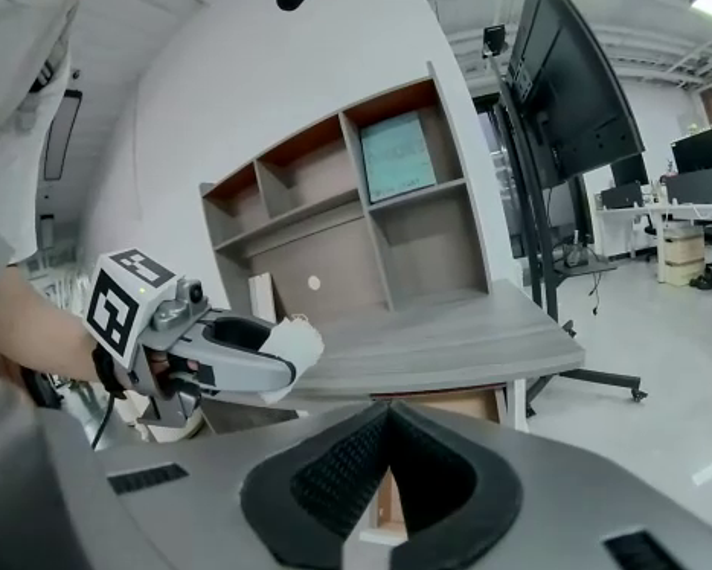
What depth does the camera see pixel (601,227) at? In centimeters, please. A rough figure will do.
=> Estimated at 198 cm.
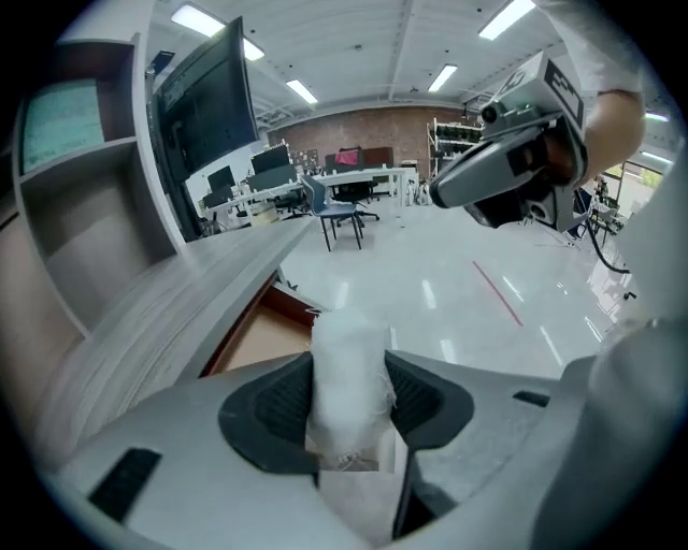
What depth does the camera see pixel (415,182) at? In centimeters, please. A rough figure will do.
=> Estimated at 301 cm.
